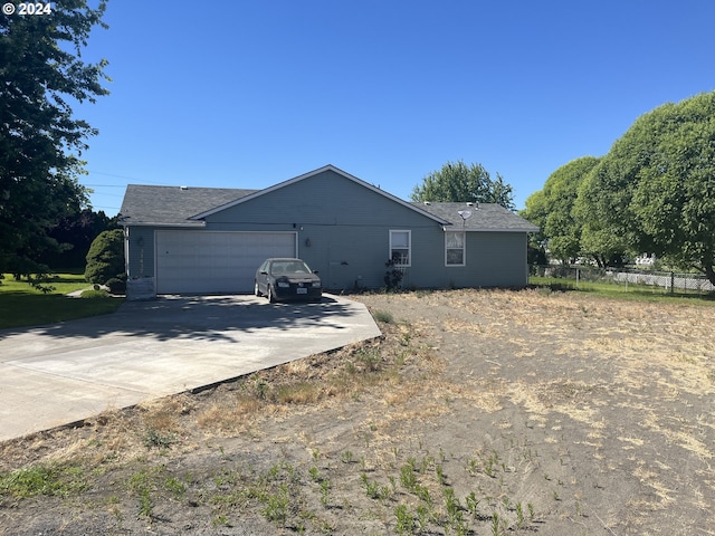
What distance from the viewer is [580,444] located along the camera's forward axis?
4.42 metres

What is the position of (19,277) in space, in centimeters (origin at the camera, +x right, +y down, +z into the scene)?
(-1040, 29, 1466)

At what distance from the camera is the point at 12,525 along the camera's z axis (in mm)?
2949

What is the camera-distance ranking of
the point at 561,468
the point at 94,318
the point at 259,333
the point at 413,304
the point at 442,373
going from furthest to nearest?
the point at 413,304 → the point at 94,318 → the point at 259,333 → the point at 442,373 → the point at 561,468

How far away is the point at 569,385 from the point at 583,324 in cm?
598

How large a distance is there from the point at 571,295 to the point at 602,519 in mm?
18197

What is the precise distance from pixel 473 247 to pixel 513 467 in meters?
19.0

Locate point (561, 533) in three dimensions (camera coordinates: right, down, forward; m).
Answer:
(1.29, 1.68, 3.03)

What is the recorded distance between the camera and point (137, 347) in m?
8.17

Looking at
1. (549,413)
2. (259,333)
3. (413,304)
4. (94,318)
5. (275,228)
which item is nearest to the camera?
(549,413)

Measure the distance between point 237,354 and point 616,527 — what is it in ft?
19.4

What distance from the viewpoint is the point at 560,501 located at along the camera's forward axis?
3.41 metres

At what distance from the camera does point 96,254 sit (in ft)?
69.0

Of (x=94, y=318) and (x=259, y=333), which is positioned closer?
(x=259, y=333)

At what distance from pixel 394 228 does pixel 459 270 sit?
378 cm

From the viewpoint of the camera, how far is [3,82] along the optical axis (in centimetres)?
1359

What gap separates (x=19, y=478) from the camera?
352 centimetres

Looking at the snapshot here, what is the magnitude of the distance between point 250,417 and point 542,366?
465 centimetres

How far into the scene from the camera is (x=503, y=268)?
2270 centimetres

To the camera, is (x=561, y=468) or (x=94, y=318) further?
(x=94, y=318)

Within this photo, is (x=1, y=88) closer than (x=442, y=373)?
No

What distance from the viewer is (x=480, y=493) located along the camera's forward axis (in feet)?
11.5

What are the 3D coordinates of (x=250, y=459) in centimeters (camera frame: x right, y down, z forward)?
(-90, 162, 402)
